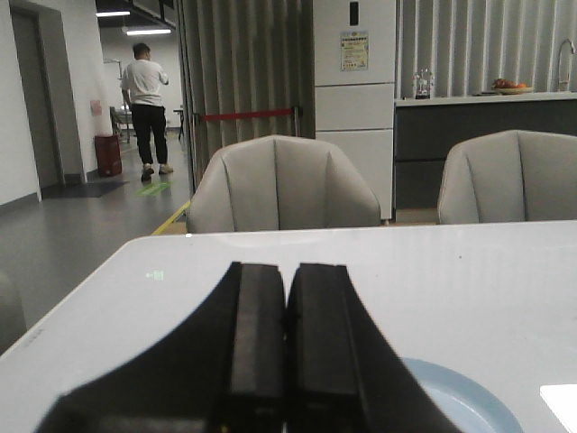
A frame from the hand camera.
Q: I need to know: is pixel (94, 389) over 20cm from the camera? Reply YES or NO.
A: NO
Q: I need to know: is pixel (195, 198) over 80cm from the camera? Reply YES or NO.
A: YES
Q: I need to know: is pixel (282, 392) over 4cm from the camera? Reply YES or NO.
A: YES
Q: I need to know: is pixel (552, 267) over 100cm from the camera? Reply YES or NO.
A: NO
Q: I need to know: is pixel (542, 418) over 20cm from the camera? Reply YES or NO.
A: YES
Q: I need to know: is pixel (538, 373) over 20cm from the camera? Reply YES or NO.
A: YES
